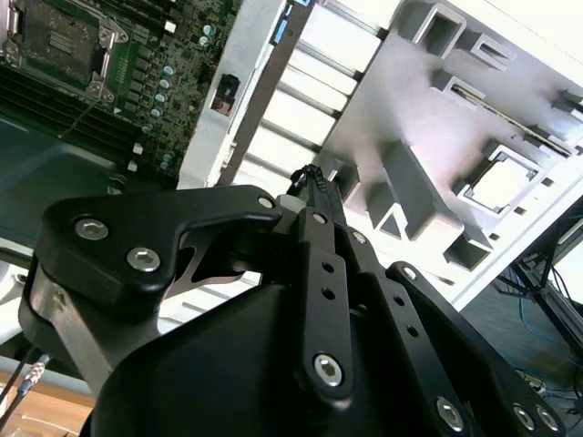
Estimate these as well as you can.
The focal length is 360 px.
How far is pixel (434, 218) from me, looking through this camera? 23.7 centimetres
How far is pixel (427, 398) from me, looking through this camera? 6.8 centimetres
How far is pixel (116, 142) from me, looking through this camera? 35.0 centimetres
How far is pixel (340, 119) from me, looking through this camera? 34.7 centimetres
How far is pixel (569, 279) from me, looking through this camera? 134.0 centimetres
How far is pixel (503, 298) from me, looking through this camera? 155.8 centimetres
